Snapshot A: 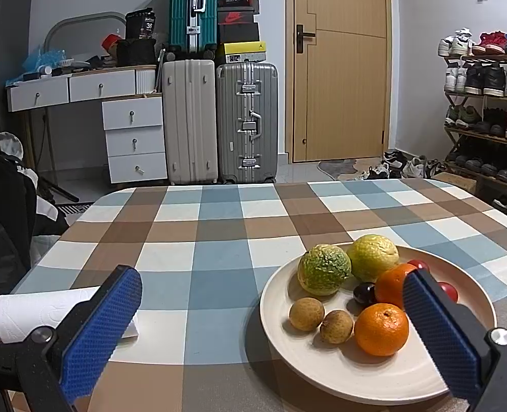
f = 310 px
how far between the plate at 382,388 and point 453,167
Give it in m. 1.88 meters.
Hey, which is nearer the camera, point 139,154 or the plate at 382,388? The plate at 382,388.
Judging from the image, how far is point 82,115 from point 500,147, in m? 2.75 meters.
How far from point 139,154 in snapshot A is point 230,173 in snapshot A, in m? 0.56 meters.
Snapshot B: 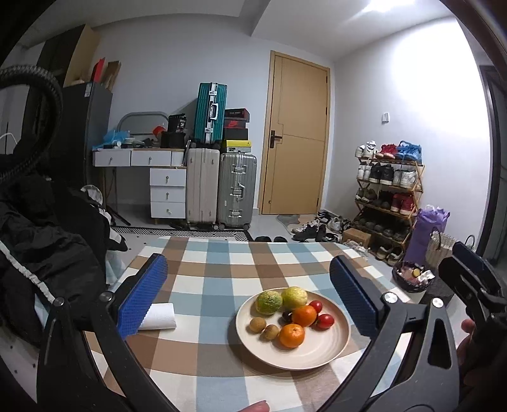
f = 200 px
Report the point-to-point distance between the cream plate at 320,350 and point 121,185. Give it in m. 2.46 meters.
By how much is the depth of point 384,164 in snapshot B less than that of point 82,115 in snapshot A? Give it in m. 0.44 meters.
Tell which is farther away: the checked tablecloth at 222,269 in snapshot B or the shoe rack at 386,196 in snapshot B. The shoe rack.
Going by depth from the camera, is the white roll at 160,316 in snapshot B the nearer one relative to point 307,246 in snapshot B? Yes.
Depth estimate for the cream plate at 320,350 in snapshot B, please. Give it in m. 0.23 meters.
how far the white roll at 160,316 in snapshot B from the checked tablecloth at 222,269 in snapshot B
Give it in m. 0.24 meters.
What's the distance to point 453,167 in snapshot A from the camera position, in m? 1.64 meters.
